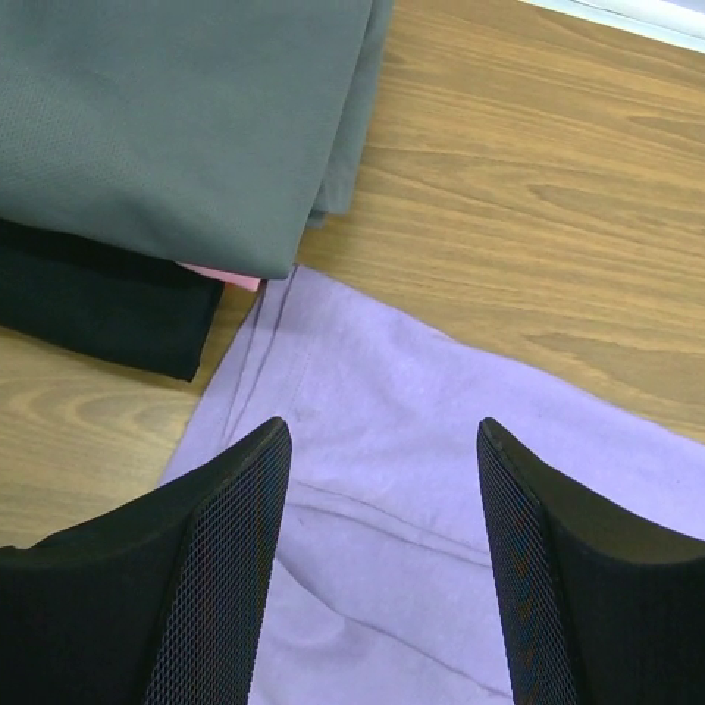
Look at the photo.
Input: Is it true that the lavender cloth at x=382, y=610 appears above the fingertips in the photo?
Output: nope
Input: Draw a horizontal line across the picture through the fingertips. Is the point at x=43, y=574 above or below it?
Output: below
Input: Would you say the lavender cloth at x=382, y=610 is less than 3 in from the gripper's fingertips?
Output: nope
